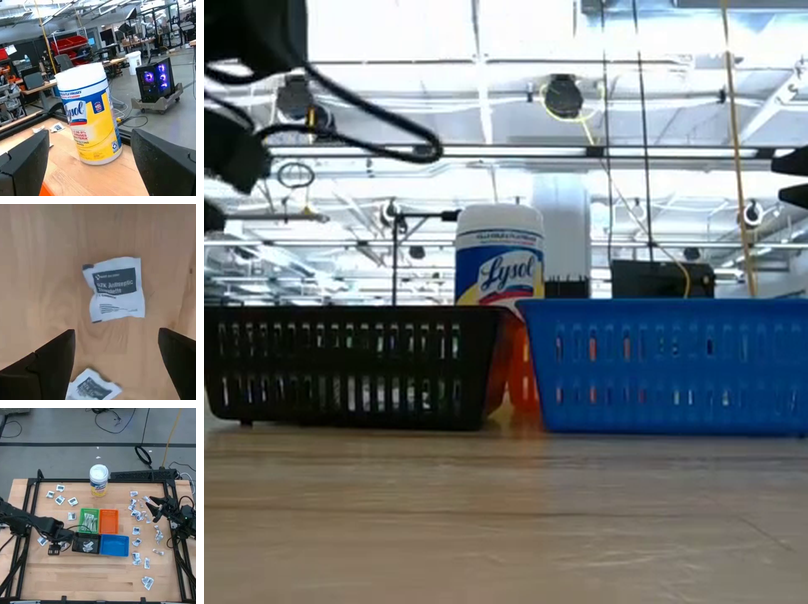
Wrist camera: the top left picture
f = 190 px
(1) How wide must the gripper open to fit around the yellow-labelled tub near column 90, row 112? Answer in cm. Leave out the unit.
Solution: 9.8
(2) the depth at the yellow-labelled tub near column 90, row 112? Answer in cm. Leave out the unit.
Solution: 36.7
